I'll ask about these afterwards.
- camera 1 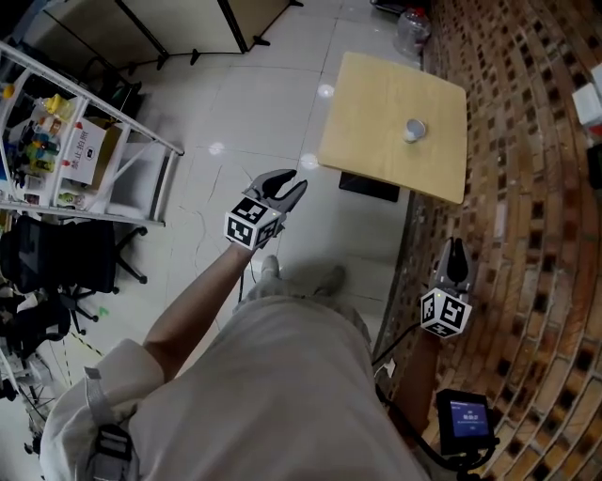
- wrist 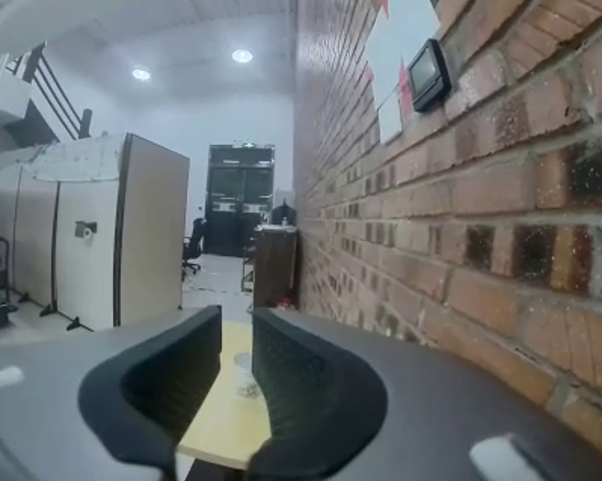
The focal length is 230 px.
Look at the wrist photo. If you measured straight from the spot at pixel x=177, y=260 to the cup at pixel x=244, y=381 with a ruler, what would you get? Approx. 7.0 feet
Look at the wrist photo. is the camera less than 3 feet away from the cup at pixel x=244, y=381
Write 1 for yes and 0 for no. 1
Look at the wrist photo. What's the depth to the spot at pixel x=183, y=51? Approx. 13.2 feet
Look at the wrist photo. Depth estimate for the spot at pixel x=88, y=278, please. Approx. 4.7 feet
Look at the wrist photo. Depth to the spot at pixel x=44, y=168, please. Approx. 4.3 feet
